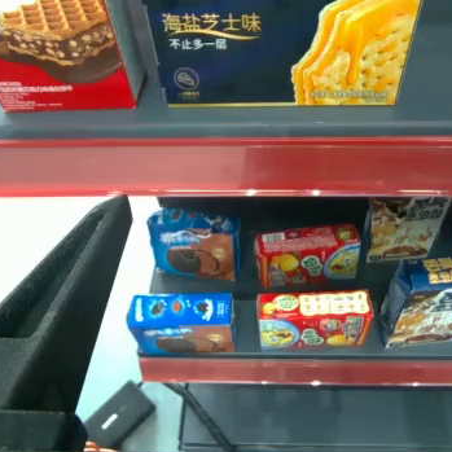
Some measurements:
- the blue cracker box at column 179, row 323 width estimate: 87 mm
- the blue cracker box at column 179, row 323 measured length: 139 mm
